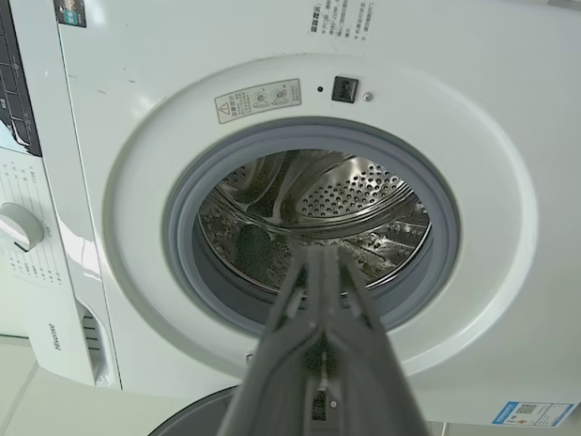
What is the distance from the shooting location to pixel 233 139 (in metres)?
0.463

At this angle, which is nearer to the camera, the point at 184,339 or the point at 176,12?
the point at 176,12

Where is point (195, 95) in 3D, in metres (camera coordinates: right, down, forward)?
(-0.086, -0.111, 0.429)

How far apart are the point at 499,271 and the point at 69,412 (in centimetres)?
120.6

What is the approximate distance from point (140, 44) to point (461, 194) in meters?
0.341

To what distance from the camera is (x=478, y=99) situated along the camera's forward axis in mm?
406

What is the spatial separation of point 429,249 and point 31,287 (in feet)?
1.625

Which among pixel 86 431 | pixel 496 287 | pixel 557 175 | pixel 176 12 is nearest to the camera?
pixel 176 12

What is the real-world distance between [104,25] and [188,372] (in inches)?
18.16

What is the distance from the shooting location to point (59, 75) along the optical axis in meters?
0.417

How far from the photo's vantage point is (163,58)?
0.399 metres

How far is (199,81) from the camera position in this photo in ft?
1.347

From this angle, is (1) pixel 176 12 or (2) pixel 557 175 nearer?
(1) pixel 176 12

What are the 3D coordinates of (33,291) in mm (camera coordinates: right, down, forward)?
(-324, 93, 593)

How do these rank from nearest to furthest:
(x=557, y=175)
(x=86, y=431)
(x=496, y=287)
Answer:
(x=557, y=175), (x=496, y=287), (x=86, y=431)

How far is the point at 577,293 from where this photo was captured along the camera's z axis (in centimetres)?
54.3

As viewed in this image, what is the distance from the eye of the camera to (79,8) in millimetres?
383

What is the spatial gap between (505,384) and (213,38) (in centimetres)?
60.5

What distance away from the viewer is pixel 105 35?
15.45 inches

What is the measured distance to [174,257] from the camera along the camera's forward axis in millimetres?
552

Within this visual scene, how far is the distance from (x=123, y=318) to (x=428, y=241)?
0.398 metres

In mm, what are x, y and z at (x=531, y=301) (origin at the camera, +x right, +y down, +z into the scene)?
(297, 102, 549)

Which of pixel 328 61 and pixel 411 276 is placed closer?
pixel 328 61
